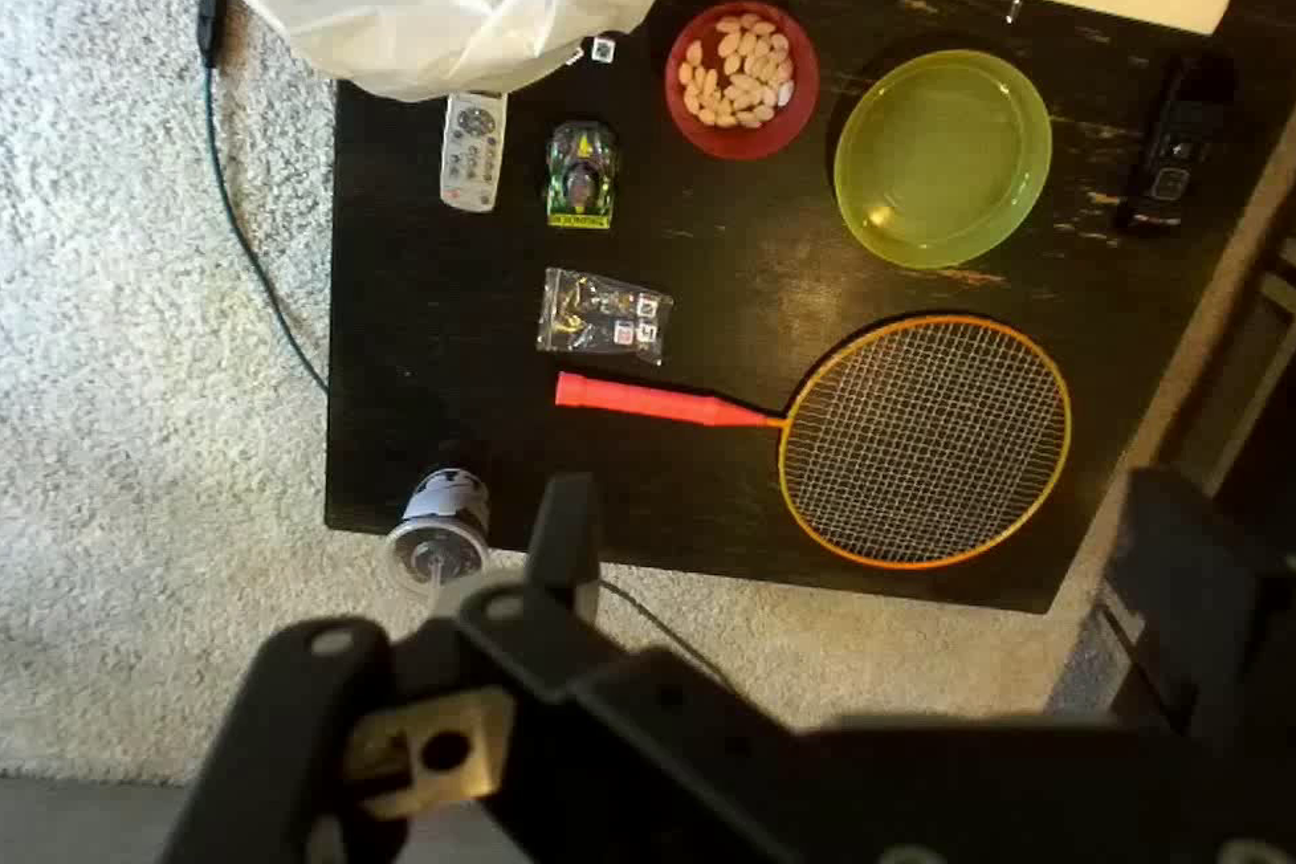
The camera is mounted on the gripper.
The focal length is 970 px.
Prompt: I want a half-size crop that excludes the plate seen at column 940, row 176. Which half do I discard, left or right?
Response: Right.

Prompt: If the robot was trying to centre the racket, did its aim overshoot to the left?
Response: Yes.

